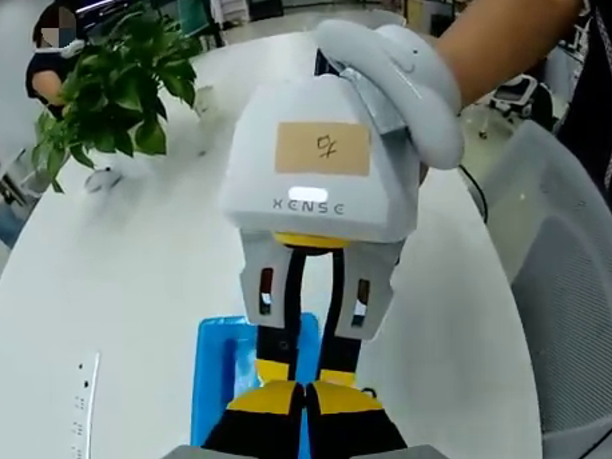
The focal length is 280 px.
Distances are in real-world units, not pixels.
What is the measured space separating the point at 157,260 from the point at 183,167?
0.766 ft

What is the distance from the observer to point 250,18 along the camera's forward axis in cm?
456.1

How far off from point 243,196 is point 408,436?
27.7cm

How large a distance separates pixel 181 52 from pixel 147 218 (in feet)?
1.045

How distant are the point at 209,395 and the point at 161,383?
3.51 inches

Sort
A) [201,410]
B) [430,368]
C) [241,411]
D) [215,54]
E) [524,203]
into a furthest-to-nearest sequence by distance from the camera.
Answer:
[215,54], [524,203], [430,368], [201,410], [241,411]

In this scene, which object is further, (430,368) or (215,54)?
(215,54)

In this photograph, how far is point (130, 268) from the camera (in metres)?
0.390

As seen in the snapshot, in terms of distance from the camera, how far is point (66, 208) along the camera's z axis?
556mm

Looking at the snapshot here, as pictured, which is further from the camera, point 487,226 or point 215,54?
point 215,54

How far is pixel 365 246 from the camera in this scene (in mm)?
140

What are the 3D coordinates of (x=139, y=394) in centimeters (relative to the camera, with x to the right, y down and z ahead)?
(-20.8, 20.0, 26.1)

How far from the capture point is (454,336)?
0.879 feet

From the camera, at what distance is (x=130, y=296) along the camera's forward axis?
1.169 ft

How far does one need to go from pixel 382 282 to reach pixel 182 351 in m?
0.275

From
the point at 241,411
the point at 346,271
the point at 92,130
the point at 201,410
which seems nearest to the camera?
the point at 241,411

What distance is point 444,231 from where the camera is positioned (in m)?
0.360

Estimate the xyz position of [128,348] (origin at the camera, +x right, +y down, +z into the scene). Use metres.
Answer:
(-0.241, 0.157, 0.303)

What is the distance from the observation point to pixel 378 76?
2.91 inches

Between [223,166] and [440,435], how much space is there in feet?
1.771

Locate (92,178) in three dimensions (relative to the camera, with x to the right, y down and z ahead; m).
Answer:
(-0.521, -0.140, 0.543)

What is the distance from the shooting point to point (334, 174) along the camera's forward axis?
7.4 cm

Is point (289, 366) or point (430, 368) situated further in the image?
point (430, 368)
